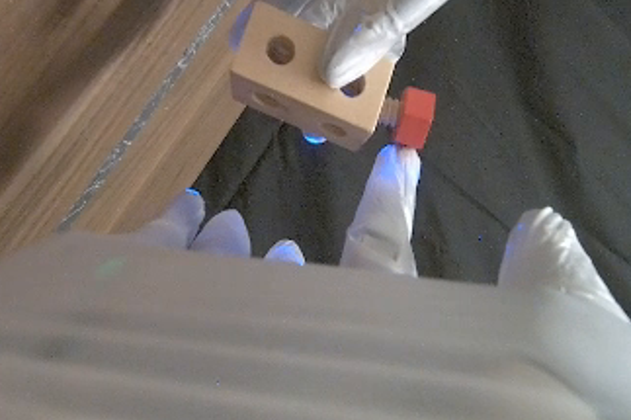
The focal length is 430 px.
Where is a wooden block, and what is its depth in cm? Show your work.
Pixel: (282, 88)
Edge pixels: (241, 47), (379, 111)
Size in the image = sqrt((379 - 241)**2 + (111 - 47)**2) = 152 px
Actual size ~ 6.1 cm
Distance = focal length * actual size / size in the image = 430 * 6.1 / 152 = 17.3 cm
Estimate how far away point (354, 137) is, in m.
0.186
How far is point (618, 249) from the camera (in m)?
0.664
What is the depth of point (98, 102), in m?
0.246
